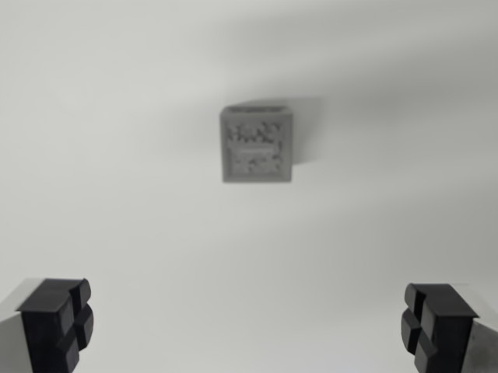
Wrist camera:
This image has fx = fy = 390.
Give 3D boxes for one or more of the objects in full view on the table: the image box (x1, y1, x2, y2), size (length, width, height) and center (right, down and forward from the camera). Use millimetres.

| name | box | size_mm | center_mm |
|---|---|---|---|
| gray cube block | [220, 106, 293, 182] | [54, 53, 54] | [7, -37, 324] |

